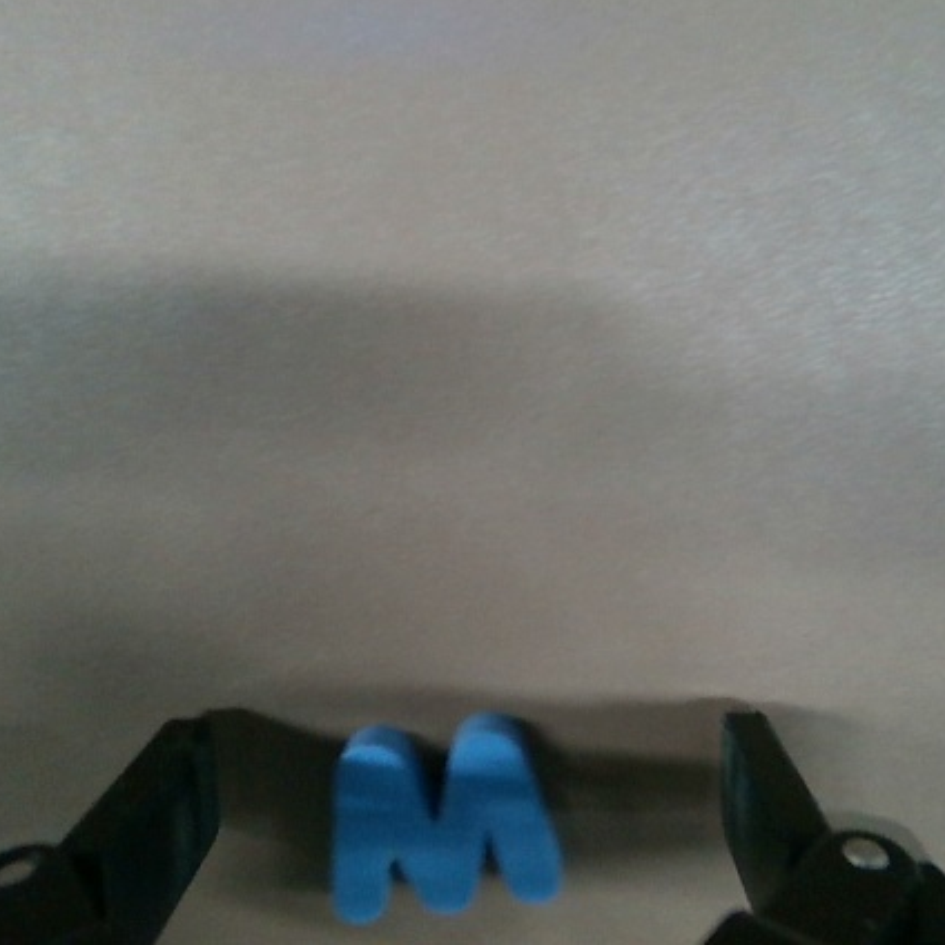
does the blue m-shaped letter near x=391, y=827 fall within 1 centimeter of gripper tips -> no
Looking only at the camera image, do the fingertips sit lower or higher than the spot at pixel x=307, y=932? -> higher
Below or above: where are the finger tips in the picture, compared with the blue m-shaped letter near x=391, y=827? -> above
